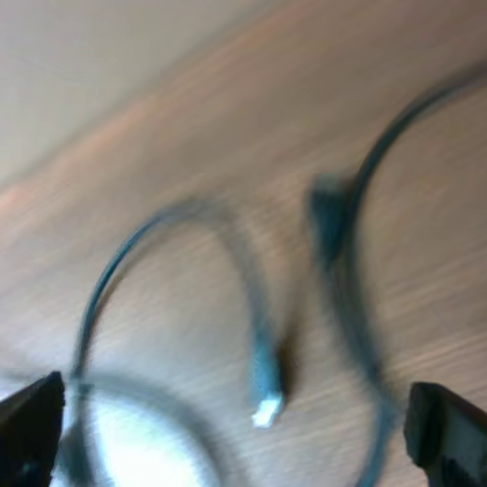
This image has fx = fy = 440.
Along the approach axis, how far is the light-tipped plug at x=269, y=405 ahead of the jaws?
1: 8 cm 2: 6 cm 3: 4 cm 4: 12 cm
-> 1: 8 cm
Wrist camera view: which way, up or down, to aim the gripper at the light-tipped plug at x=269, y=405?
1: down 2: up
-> 1: down
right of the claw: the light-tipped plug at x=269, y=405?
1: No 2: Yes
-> 2: Yes
